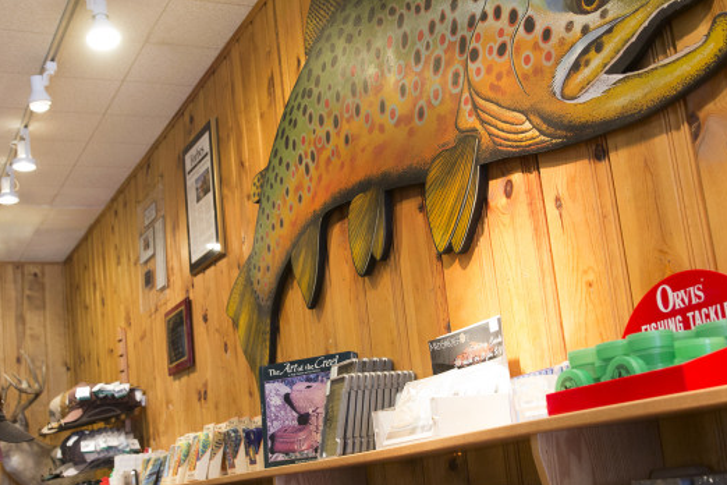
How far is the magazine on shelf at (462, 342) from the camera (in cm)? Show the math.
Endpoints: (429, 353), (503, 337)
Physical size: about 20.3 cm
Size in pixels = sqrt((503 - 429)^2 + (353 - 337)^2) = 76 px
Focal length: about 910 px
Depth = focal length * physical size / size in pixels = 910 * 20.3 / 76 = 243.1 cm
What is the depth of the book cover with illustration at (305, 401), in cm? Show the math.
Endpoints: (307, 357), (306, 460)
Physical size: about 32.2 cm
Size in pixels = sqrt((307 - 306)^2 + (460 - 357)^2) = 103 px
Depth = focal length * physical size / size in pixels = 910 * 32.2 / 103 = 284.5 cm
